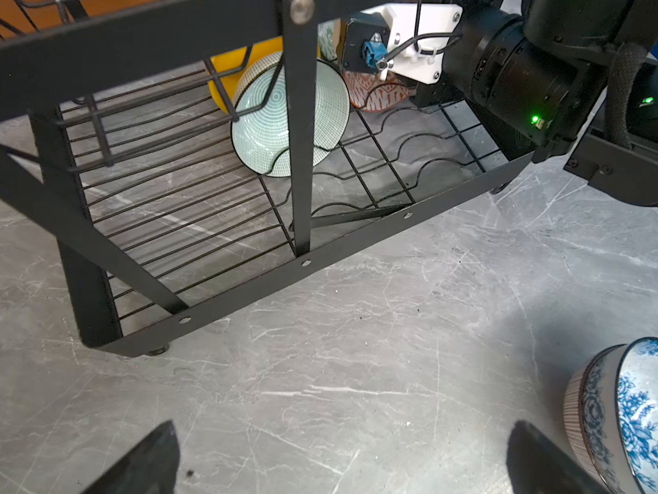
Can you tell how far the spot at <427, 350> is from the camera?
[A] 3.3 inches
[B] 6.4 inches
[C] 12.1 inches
C
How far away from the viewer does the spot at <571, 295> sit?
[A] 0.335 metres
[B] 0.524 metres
A
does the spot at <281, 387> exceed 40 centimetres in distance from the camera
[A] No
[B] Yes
A
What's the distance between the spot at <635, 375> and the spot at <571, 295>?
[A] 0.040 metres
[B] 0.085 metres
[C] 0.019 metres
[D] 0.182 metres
B
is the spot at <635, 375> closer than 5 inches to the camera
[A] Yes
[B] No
B
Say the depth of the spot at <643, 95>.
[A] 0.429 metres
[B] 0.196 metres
B
